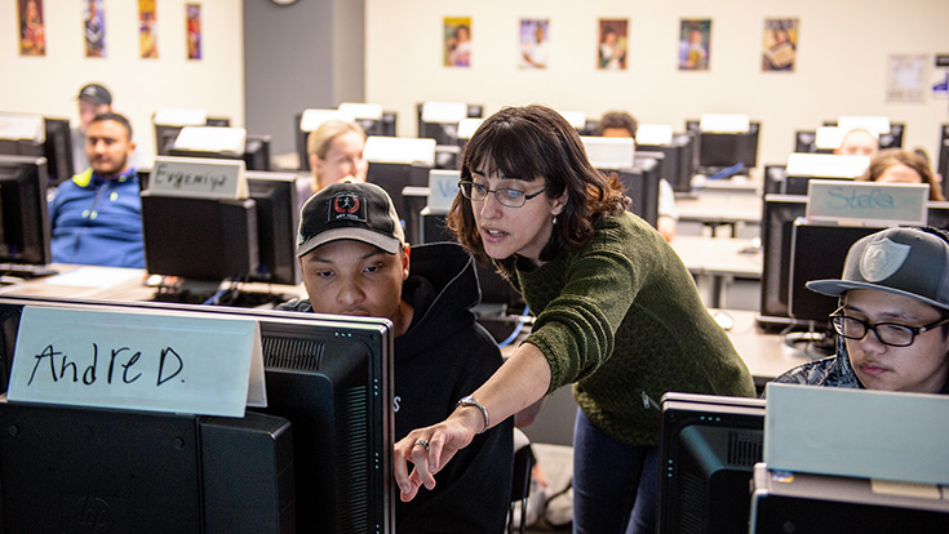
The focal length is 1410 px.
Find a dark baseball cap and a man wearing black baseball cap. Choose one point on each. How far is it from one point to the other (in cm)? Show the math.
Dark baseball cap: at (350, 218), depth ≈ 237.8 cm
Man wearing black baseball cap: at (424, 341), depth ≈ 231.6 cm
Offset across the image ≈ 24.0 cm
Depth offset = 237.8 - 231.6 = 6.2 cm
Distance = sqrt(offset across the image^2 + depth offset^2) = sqrt(24.0^2 + 6.2^2) = 24.8 cm
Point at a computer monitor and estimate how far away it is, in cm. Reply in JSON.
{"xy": [239, 232], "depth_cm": 387.9}
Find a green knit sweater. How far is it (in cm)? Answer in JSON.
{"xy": [628, 329], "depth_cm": 234.5}
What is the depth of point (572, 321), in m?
2.09
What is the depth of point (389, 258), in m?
2.43
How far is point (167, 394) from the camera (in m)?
1.73
